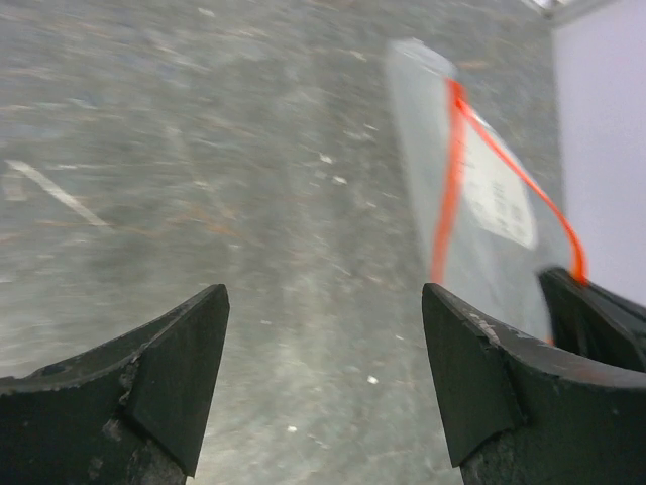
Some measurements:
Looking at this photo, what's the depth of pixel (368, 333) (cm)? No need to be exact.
40
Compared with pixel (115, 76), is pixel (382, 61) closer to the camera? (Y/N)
N
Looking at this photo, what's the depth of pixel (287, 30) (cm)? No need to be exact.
37
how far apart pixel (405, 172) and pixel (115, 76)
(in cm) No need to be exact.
29
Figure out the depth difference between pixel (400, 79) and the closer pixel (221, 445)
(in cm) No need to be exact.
15
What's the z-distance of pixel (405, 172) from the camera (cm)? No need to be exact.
45
